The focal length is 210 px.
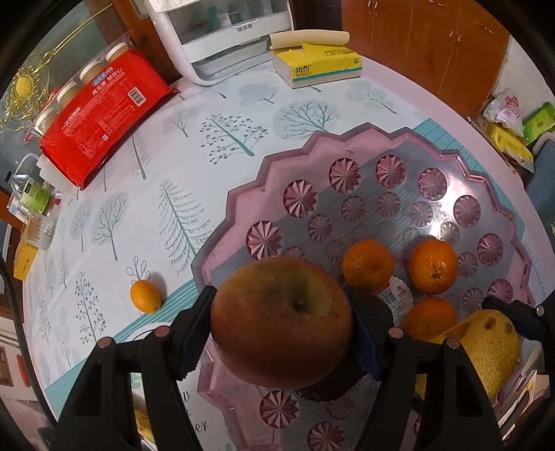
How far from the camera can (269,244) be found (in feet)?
0.506

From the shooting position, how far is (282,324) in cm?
7.0

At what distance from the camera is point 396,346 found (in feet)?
0.202

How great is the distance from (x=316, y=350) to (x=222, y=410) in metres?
0.079

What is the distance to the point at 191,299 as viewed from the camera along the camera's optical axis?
0.189 meters

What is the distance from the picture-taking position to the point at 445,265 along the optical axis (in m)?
0.123

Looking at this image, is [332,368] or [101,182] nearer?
[332,368]

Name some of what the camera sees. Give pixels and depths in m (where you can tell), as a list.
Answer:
- yellow tissue box (319,66): 0.252 m
- small orange (145,297): 0.172 m
- pink fruit tray (399,149): 0.148 m
- red package (101,108)
- red-green apple (281,321): 0.071 m
- white round plate (138,332): 0.183 m

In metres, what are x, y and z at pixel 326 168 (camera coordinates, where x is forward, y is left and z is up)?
(0.158, -0.040, 0.052)

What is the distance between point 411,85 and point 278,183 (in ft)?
1.209

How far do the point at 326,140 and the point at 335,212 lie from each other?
0.058 meters

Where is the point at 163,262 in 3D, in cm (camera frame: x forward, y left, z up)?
(20.9, 12.3, -3.0)

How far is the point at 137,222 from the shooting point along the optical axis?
23.7 cm

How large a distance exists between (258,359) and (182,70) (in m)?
0.488

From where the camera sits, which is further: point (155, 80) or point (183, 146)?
point (155, 80)

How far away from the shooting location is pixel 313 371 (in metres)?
0.071

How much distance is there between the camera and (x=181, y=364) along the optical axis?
0.061 m

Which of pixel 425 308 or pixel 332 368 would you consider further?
pixel 425 308
